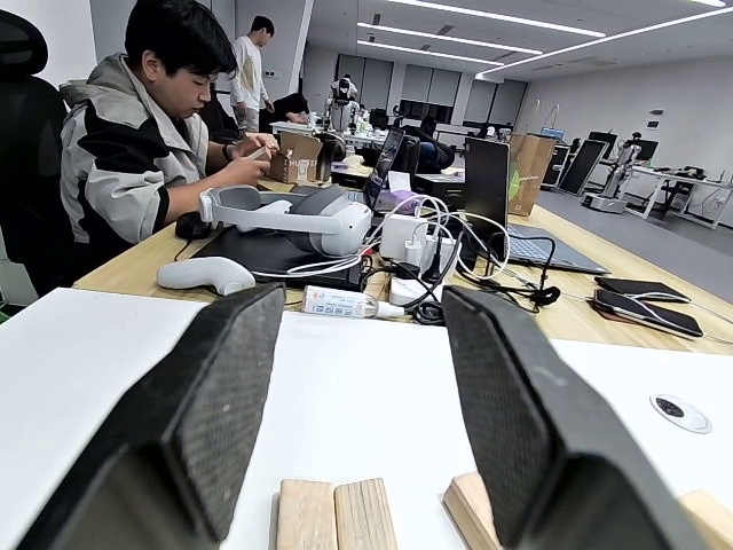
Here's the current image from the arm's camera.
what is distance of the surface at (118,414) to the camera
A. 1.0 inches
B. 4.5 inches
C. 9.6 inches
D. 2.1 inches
D
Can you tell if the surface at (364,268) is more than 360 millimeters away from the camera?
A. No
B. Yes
B
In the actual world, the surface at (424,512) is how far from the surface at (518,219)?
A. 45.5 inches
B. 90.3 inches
A
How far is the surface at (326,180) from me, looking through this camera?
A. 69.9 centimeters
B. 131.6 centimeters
B
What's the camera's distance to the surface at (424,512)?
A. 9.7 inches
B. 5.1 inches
A
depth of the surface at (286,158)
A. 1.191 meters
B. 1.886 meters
A
